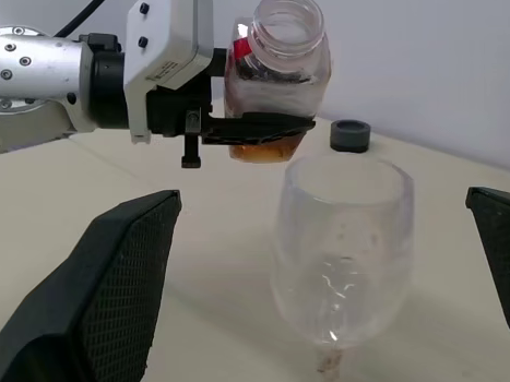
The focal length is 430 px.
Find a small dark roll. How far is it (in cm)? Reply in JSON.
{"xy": [351, 134], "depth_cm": 65.0}
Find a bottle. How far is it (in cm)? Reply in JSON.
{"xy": [271, 63], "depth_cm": 22.6}
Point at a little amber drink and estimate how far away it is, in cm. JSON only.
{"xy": [262, 150], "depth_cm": 28.0}
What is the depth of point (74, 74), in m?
0.241
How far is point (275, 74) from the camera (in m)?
0.232
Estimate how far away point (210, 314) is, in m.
0.346
